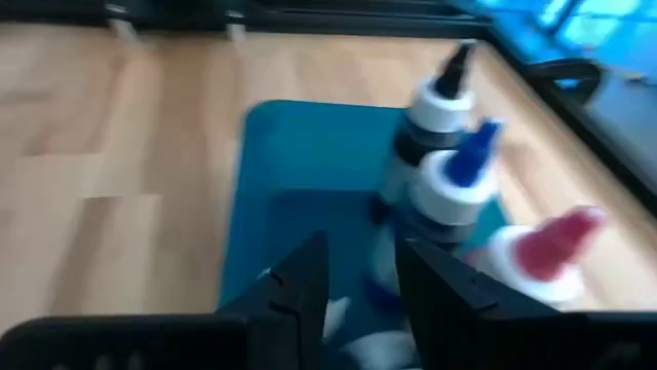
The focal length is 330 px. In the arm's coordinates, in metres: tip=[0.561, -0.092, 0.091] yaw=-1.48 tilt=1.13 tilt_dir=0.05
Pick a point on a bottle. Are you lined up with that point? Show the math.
Bottle: at (453, 188)
Spot straight below the gripper: (338, 339)
Error right in the image ~ 0.030 m
Error up in the image ~ 0.018 m
Image right, in the arm's axes = (cos(yaw), sin(yaw)) = (cos(-1.48), sin(-1.48)) = (0.091, -0.996)
Image up, in the arm's axes = (-sin(yaw), cos(yaw)) = (0.996, 0.091)
Move = error right * image right + error up * image up = 0.030 * (0.091, -0.996) + 0.018 * (0.996, 0.091) = (0.021, -0.028) m
New position = tip + move = (0.561, -0.092) + (0.021, -0.028) = (0.582, -0.120) m
Length of the move = sqrt(0.021**2 + (-0.028)**2) = 0.035 m
Lined up (within 0.02 m)? 0.035 >= 0.02, so no
